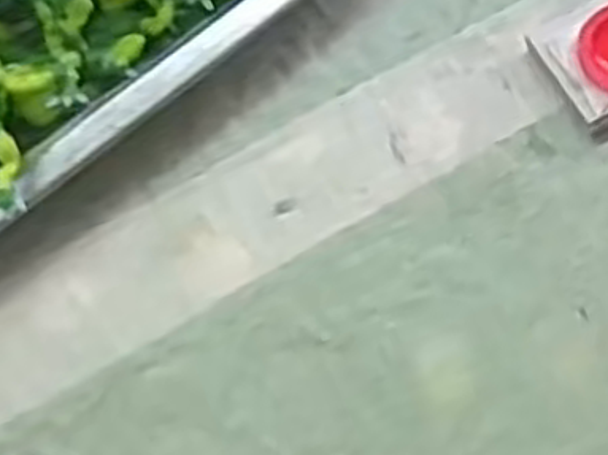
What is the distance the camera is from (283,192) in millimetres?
364

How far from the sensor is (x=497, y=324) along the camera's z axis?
1.123ft

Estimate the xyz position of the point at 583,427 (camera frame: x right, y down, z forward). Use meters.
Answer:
(0.081, 0.058, 0.330)

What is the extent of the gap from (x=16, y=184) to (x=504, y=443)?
0.16 meters

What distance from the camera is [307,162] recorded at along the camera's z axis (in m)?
0.36

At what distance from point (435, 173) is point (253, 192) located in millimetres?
57

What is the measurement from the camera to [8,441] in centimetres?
35.7

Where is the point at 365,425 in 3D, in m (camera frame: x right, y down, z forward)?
(0.019, 0.057, 0.342)

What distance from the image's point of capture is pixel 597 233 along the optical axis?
34.4 centimetres

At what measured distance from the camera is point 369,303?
35.0cm

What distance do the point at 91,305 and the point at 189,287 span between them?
0.03 meters

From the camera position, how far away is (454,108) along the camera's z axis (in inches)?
14.20

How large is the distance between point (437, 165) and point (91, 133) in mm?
104

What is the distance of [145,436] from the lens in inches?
13.89

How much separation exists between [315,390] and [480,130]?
0.308 feet

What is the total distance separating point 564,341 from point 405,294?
0.05 meters

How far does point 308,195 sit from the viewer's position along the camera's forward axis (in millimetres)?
362

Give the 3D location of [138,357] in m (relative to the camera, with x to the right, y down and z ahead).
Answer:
(-0.047, 0.038, 0.360)
